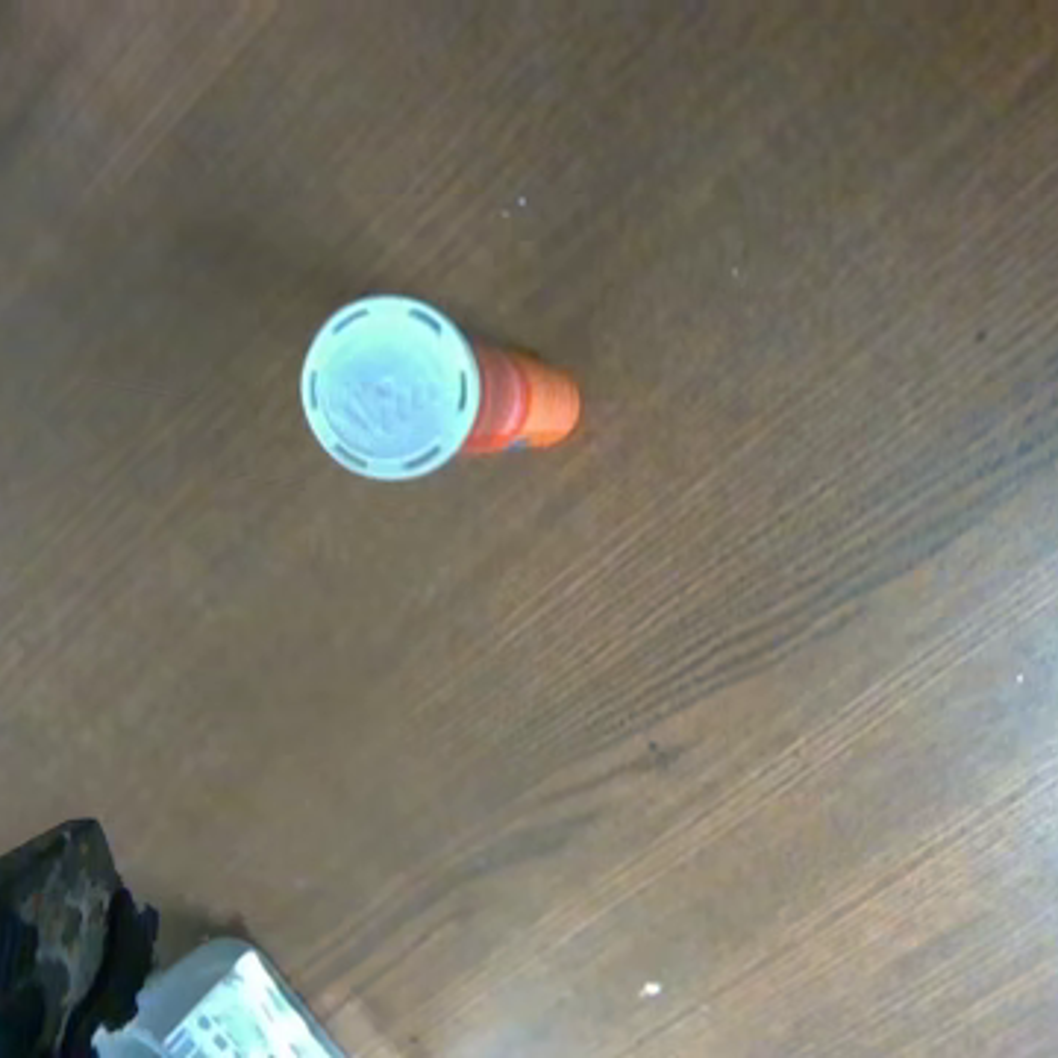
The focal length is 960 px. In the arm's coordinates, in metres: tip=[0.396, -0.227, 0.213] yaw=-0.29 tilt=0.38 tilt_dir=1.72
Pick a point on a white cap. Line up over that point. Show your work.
White cap: at (392, 377)
Going straight down, the gripper lands at: (695, 574)
Error right in the image: about -0.051 m
Error up in the image: about 0.056 m
Image right, in the arm's axes = (cos(yaw), sin(yaw)) = (cos(-0.29), sin(-0.29)) = (0.958, -0.286)
Image up, in the arm's axes = (-sin(yaw), cos(yaw)) = (0.286, 0.958)
Move = error right * image right + error up * image up = -0.051 * (0.958, -0.286) + 0.056 * (0.286, 0.958) = (-0.033, 0.068) m
Target = tip + move = (0.396, -0.227) + (-0.033, 0.068) = (0.363, -0.159) m
Length of the move = sqrt((-0.033)^2 + 0.068^2) = 0.076 m
Lined up to begin with (within 0.02 m)? 0.076 >= 0.02, so no
